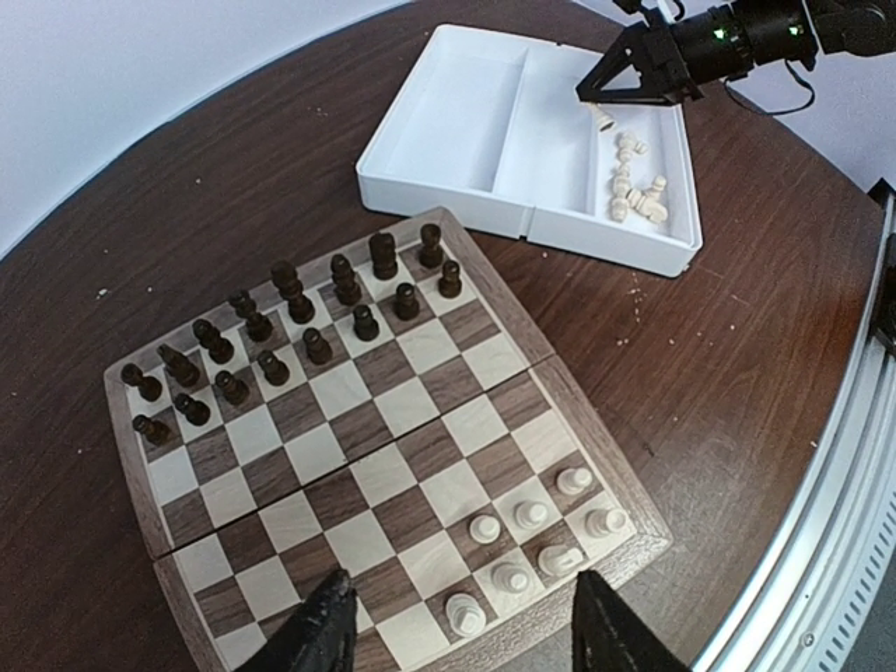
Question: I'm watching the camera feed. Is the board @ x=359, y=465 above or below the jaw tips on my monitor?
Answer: Above

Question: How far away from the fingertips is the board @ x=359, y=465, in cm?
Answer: 17.9 cm

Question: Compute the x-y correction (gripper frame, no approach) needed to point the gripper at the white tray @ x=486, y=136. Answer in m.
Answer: Right by 0.018 m, then up by 0.099 m

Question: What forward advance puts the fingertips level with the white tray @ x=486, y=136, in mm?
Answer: 397 mm

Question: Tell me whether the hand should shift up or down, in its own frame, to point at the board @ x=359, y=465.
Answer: Down

